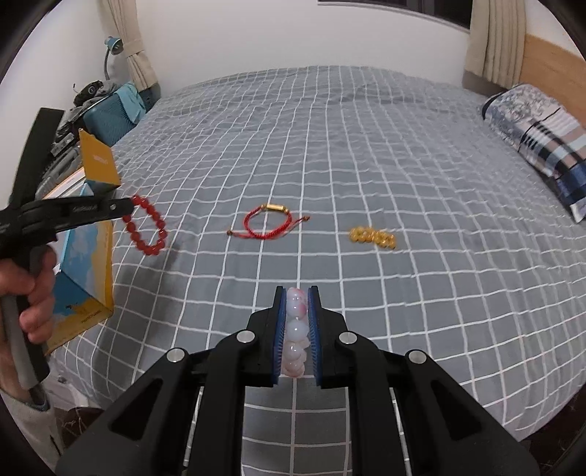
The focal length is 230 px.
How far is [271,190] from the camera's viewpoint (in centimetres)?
36.3

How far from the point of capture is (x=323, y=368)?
0.063 metres

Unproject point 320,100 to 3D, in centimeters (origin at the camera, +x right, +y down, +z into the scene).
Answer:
(7.5, -49.6, 69.7)

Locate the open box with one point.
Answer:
(86,253)

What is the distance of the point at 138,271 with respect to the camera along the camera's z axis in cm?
27.4

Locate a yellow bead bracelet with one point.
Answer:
(371,236)

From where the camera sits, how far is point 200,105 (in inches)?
30.86

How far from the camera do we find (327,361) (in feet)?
0.217

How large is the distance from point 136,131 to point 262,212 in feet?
3.050

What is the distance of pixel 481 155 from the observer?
44.6 cm

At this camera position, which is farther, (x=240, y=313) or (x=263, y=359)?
(x=240, y=313)

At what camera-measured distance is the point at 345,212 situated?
12.74 inches

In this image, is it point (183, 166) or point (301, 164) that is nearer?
point (301, 164)

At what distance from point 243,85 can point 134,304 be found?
0.992 m

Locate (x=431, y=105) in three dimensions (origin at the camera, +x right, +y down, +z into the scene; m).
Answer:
(0.515, -0.522, 0.657)

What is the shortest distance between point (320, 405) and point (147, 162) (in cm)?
70.7

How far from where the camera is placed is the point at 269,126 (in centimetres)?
58.5

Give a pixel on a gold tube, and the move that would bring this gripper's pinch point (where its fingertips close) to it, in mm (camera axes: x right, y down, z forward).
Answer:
[275, 207], offset (-35, -81, 193)

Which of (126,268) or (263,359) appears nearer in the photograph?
(263,359)

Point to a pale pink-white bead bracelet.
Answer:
(295, 330)

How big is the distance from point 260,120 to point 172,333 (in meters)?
0.626
